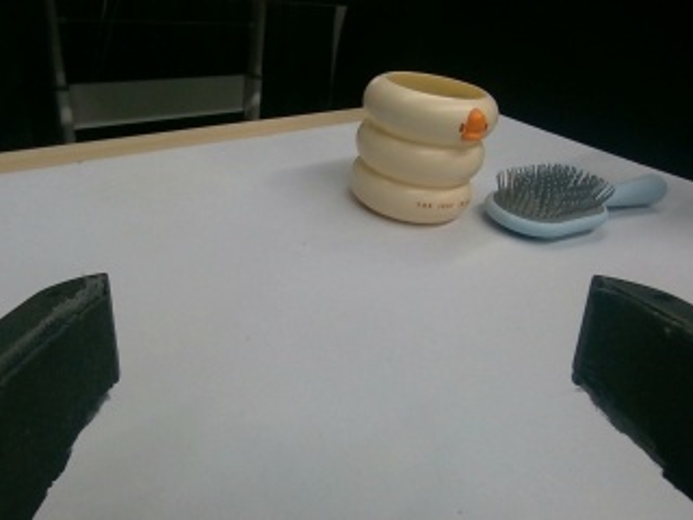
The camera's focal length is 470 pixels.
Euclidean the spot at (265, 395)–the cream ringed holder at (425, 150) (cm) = 21.5
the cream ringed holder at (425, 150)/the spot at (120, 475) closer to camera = spot at (120, 475)
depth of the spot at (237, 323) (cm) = 24.7
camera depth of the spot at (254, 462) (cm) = 18.2
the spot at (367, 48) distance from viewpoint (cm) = 163.9
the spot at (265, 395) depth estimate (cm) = 21.1
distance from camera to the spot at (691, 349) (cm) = 7.2
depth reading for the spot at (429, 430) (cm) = 21.4
